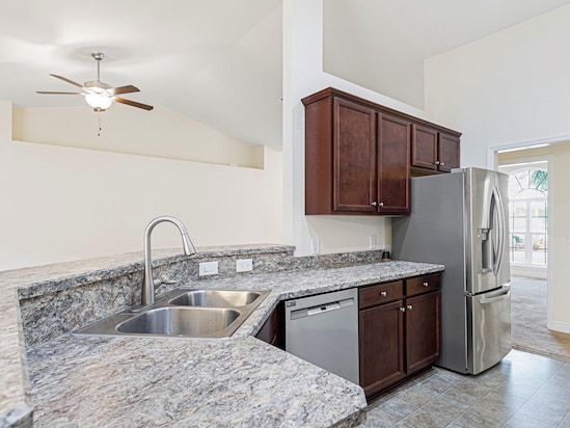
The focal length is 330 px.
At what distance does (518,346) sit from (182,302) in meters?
3.42

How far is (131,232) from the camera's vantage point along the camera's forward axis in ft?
18.3

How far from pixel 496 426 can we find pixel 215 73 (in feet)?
15.9

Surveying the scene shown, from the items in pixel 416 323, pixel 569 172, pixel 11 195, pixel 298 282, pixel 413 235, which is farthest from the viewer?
pixel 11 195

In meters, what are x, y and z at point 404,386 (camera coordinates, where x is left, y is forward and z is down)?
(-0.94, 2.54, 1.36)

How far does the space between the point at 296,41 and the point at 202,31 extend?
1343mm

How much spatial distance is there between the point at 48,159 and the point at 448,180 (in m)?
5.36

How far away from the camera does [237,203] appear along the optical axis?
689 cm

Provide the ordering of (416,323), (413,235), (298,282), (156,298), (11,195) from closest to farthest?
(156,298)
(298,282)
(416,323)
(413,235)
(11,195)

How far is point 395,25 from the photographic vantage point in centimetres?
351

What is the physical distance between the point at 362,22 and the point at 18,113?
4987mm

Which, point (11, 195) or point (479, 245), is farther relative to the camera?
point (11, 195)

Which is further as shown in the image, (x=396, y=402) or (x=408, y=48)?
(x=408, y=48)

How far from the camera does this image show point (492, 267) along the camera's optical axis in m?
2.79

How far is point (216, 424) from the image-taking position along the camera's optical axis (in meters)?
0.68

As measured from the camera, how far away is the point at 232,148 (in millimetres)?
7240

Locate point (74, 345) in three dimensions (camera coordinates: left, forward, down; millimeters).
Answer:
(699, 1128, 438)

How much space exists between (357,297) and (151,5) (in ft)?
9.83

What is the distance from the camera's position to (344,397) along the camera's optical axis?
0.78m

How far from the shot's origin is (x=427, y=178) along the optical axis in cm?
298

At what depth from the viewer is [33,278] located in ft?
3.97

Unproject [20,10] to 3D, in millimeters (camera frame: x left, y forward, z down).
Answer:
(2082, 2749, -1597)

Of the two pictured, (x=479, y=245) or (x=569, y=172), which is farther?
(x=569, y=172)
